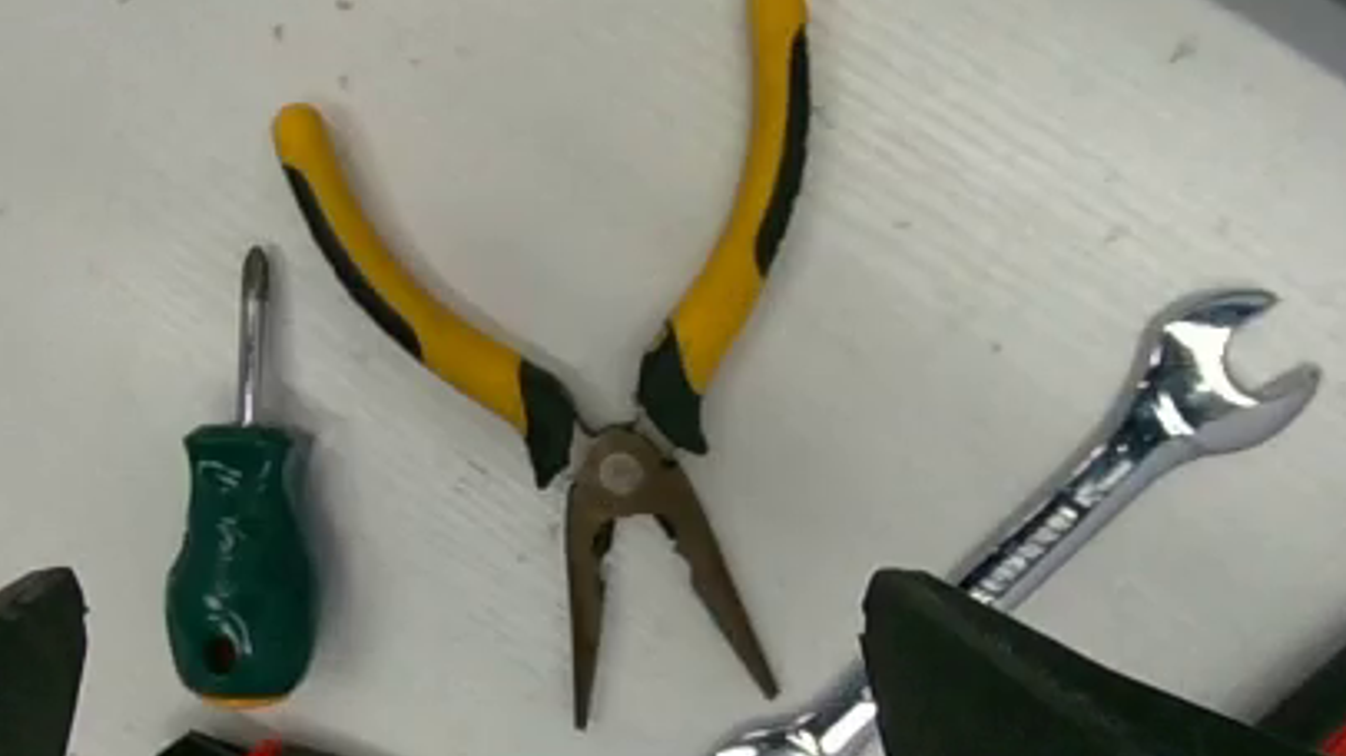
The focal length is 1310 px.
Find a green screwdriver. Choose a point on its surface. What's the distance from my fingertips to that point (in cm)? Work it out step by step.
Where the fingertips would meet: pixel (466, 609), depth ≈ 14.9 cm
Green screwdriver: pixel (243, 608), depth ≈ 27.0 cm
Ahead = object depth - fingertip depth = 27.0 - 14.9 = 12.1 cm
Right of the fingertips ≈ -4.8 cm
Down from the fingertips ≈ 1.9 cm
Straight-line distance = √(ahead² + right² + down²) = √(12.1² + (-4.8)² + 1.9²) = 13.2 cm
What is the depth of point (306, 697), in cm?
30.3
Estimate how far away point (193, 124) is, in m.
0.29
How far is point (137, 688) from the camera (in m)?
0.31
